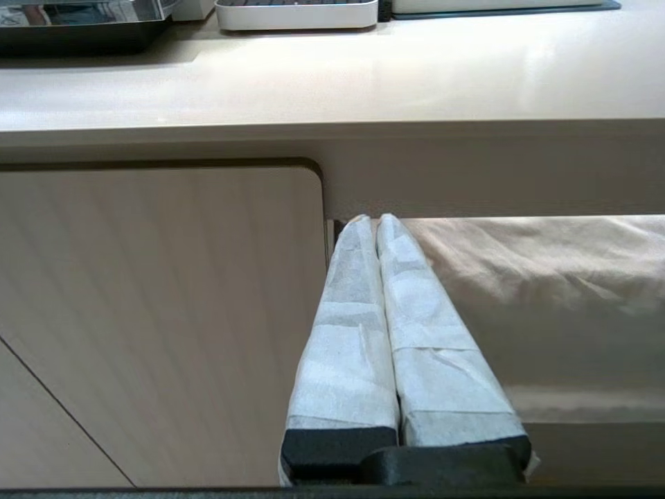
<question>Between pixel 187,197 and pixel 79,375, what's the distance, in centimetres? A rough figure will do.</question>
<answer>36 centimeters</answer>
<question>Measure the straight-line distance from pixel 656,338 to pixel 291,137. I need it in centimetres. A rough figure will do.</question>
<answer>65 centimeters</answer>
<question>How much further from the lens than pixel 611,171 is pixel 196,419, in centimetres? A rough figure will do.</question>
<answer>30 centimeters</answer>
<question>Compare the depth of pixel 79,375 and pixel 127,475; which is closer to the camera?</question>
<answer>Pixel 79,375</answer>
